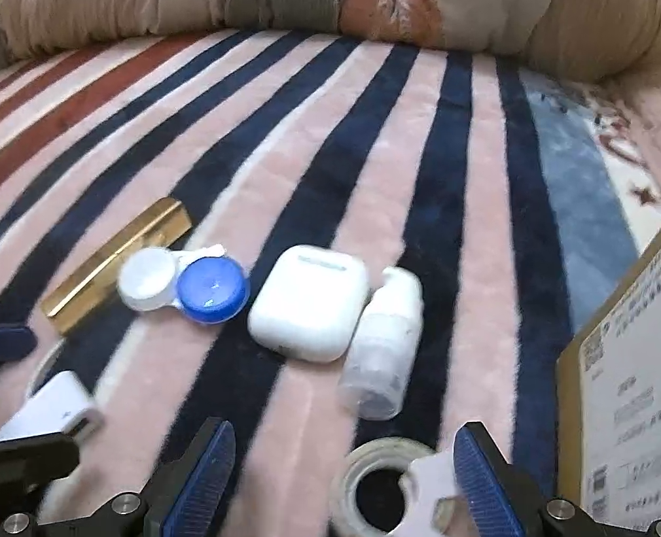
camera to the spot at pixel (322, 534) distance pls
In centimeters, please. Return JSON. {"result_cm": 11}
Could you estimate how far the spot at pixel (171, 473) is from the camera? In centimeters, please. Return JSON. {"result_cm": 8}
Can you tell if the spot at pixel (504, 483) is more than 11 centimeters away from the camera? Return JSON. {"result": false}
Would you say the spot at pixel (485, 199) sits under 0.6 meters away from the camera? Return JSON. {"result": true}
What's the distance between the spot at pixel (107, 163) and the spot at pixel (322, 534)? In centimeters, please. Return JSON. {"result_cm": 27}
